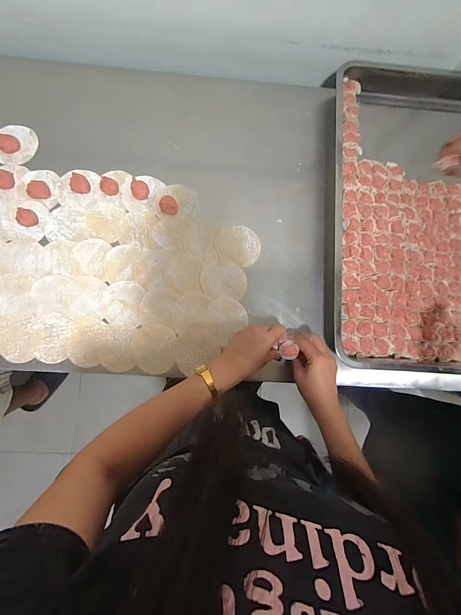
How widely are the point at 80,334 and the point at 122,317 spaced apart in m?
0.078

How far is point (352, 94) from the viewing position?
1.849 feet

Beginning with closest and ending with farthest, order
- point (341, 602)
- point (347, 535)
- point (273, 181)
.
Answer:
1. point (341, 602)
2. point (347, 535)
3. point (273, 181)

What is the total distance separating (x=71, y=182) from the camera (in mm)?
505

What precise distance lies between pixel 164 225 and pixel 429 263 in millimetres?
503

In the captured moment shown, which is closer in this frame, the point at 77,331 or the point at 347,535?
the point at 347,535

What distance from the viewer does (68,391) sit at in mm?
1224

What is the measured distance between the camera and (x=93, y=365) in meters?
0.498

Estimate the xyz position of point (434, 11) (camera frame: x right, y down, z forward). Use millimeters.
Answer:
(370, -539, 508)

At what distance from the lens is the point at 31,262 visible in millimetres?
497

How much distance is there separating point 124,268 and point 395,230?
512 millimetres

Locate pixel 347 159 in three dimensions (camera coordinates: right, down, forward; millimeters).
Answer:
(225, -287, 551)

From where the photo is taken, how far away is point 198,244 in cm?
53.3

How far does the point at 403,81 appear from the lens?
2.181 feet

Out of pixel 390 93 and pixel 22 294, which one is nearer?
pixel 22 294

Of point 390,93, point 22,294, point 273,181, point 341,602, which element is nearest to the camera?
point 341,602

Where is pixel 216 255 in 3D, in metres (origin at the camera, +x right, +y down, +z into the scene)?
(-0.028, -0.101, 0.537)

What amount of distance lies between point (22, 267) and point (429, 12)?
87.2 cm

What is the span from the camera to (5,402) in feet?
2.965

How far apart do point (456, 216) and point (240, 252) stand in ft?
1.384

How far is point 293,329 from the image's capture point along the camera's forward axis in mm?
544

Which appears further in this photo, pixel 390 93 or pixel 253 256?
pixel 390 93

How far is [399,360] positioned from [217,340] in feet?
1.071
